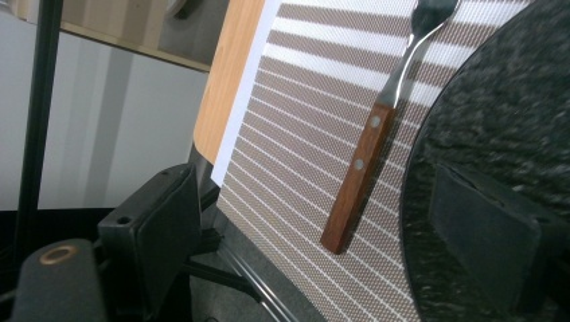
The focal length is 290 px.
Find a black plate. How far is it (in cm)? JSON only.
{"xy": [495, 129], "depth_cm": 12.4}
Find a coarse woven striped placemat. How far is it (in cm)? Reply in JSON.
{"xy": [338, 39], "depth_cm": 20.5}
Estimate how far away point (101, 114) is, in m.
1.10
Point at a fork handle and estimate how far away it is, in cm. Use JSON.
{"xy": [343, 218], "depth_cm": 18.3}
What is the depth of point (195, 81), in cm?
132.3
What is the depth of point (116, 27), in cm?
105.8
